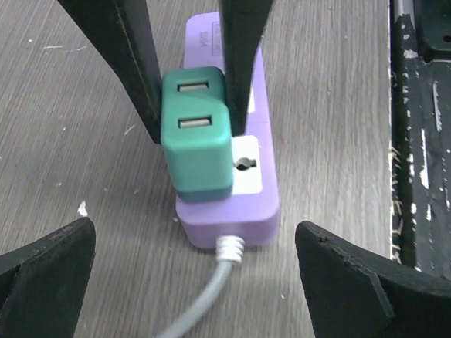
Measuring distance in pixels from the image's bottom edge, which of the purple socket strip or the teal plug is farther? Answer: The teal plug
If y grows downward from the top of the photo, does the teal plug have a bigger y than the purple socket strip? Answer: No
